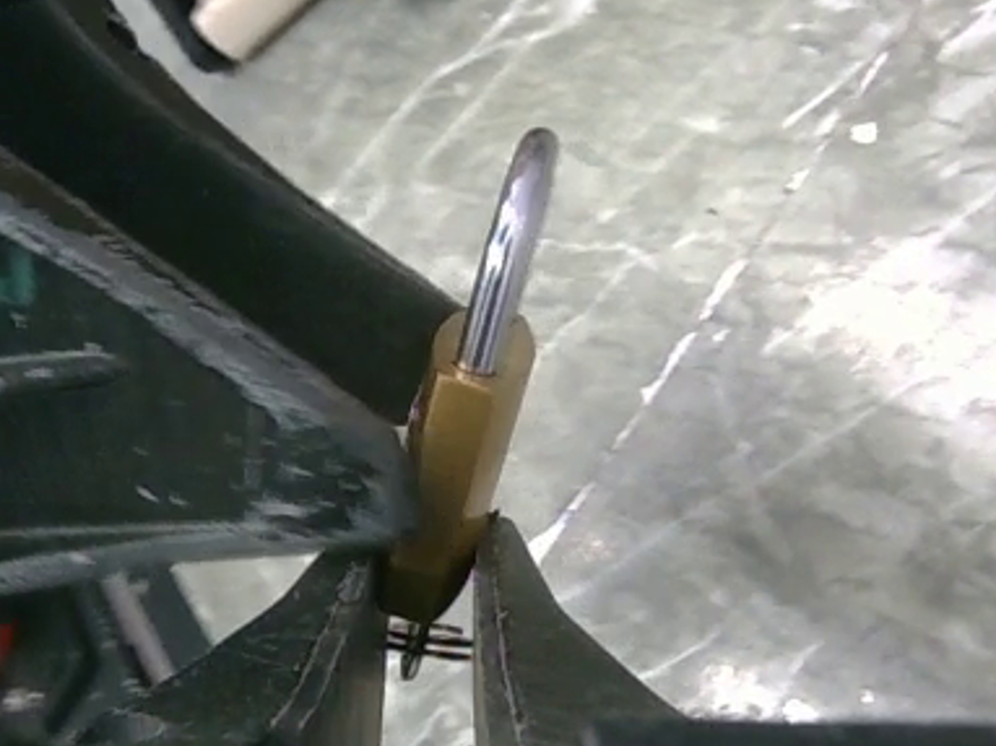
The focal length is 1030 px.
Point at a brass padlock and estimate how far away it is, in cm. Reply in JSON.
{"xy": [464, 417], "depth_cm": 12.1}
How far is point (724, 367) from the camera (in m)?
0.264
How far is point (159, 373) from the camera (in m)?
0.114
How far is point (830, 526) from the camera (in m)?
0.234
